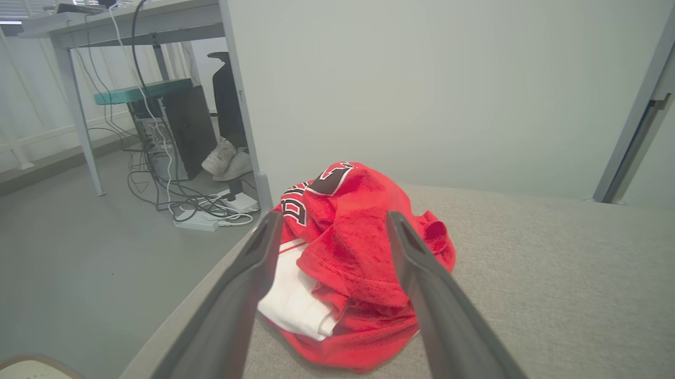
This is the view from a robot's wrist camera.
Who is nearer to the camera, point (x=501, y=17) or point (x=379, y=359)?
Point (x=379, y=359) is the nearer one.
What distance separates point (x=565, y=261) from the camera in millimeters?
269 mm from the camera.
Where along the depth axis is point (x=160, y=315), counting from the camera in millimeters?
Maybe 676 mm.
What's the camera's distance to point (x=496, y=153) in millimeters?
624 mm from the camera.
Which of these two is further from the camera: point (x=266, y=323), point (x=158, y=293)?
point (x=158, y=293)
